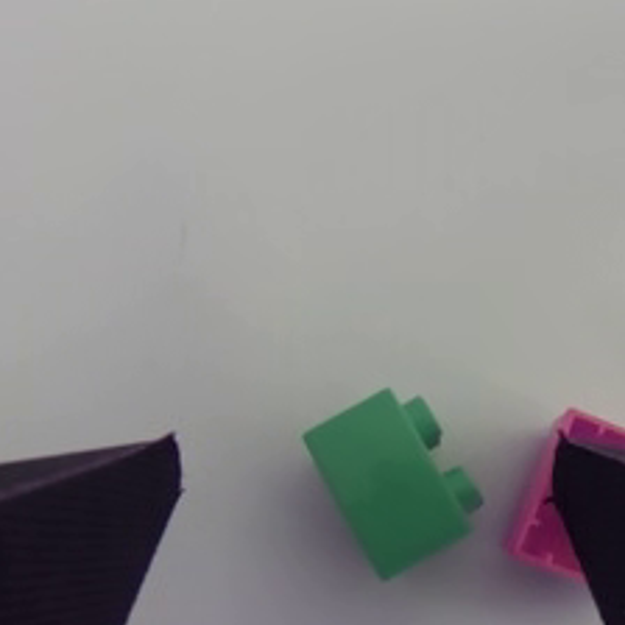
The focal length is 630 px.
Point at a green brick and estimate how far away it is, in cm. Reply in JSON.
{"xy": [392, 484], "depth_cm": 11.6}
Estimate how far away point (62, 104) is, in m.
0.190
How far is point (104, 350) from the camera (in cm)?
15.9
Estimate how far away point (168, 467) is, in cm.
10.2
